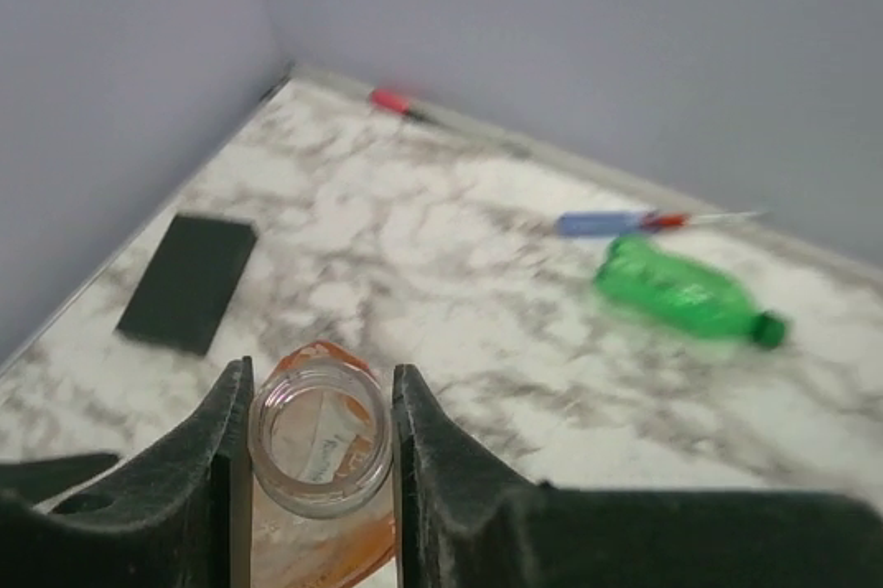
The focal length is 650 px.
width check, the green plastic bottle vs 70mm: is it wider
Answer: Nope.
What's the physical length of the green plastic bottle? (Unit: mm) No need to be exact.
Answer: 158mm.
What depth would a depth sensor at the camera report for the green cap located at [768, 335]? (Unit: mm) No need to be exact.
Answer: 541mm.
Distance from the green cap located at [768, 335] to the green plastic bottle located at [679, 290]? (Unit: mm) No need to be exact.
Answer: 83mm.
